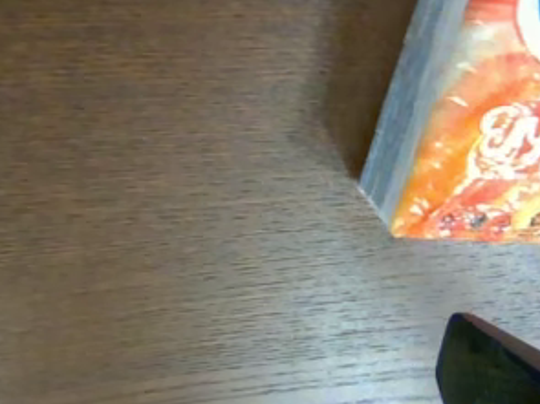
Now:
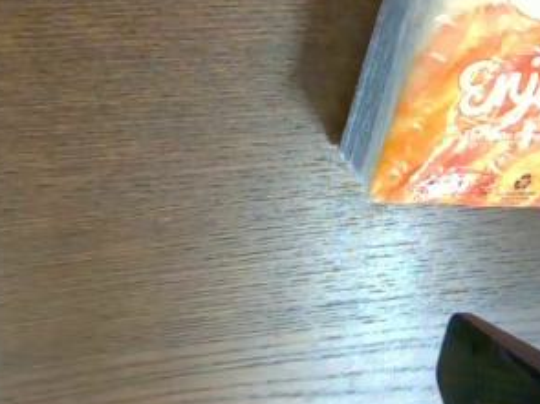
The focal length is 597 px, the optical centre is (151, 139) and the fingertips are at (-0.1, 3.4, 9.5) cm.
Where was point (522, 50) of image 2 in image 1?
out of view
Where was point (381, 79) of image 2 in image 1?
[403, 120]
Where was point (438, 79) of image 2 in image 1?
[459, 122]
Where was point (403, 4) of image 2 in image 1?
[426, 50]
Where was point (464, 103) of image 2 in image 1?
[483, 145]
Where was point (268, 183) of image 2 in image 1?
[288, 216]
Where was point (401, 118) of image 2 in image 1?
[422, 158]
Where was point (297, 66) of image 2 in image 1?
[319, 105]
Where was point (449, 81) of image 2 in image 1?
[470, 124]
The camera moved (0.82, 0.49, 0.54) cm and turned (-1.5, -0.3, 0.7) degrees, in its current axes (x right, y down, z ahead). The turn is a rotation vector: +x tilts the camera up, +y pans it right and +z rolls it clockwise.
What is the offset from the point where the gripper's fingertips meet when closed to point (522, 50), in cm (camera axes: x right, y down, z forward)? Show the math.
Match in image 1: out of view, so can't triangulate
Depth by eye ≈ 12.4 cm
Right of the camera = (x − centre x) × depth ÷ focal length = (522 − 151) × 12.4 ÷ 597 = 7.7 cm
Down from the camera = (y − centre y) × depth ÷ focal length = (50 − 139) × 12.4 ÷ 597 = -1.8 cm
From the fingertips = (right, down, depth) − fingertips = (7.7, -1.8, 12.4) − (-0.1, 3.4, 9.5) = (7.8, -5.2, 2.9) cm
Between the fingers? no
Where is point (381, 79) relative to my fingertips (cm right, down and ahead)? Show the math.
Match in image 1: (403, 120)
Lens distortion: small
Corrected for the turn = (403, 120) rotated by (1.5, 0.3, -0.7) degrees = (407, 101)
Shift in x = 407 − 381 = 26 px
Pixels from centre = 407 − 151 = 256 px
Depth = (focal length × move right − pixels from centre × move ahead) ÷ shift = (597 × 0.82 − 256 × 0.54) ÷ 26 = (489.54 − 138.24) ÷ 26 = 351.3 ÷ 26 = 13.5 cm
Right of the camera = (x − centre x) × depth ÷ focal length = (381 − 151) × 13.5 ÷ 597 = 5.2 cm
Down from the camera = (y − centre y) × depth ÷ focal length = (79 − 139) × 13.5 ÷ 597 = -1.4 cm
From the fingertips = (right, down, depth) − fingertips = (5.2, -1.4, 13.5) − (-0.1, 3.4, 9.5) = (5.3, -4.8, 4.0) cm
Between the fingers? no
